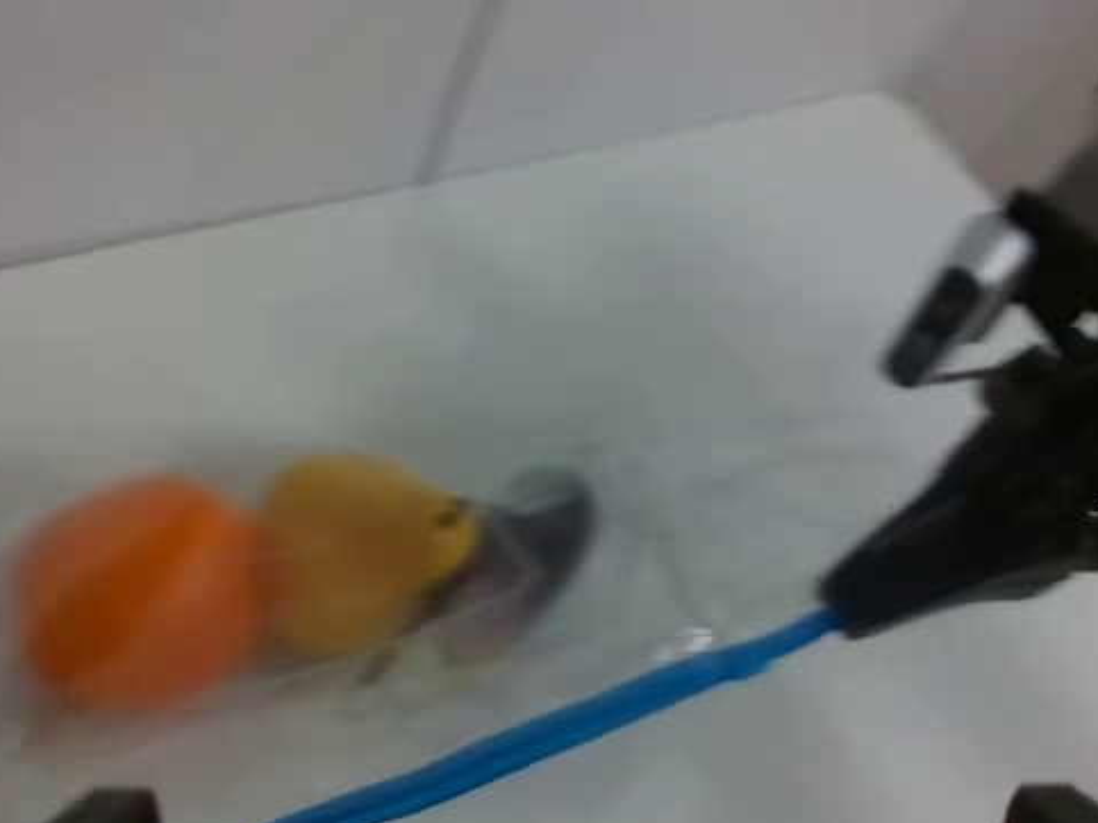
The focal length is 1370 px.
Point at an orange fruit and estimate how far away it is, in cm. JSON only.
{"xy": [137, 603], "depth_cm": 44.6}
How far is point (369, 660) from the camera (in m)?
0.51
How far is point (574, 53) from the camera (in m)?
0.65
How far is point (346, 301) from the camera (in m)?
0.62
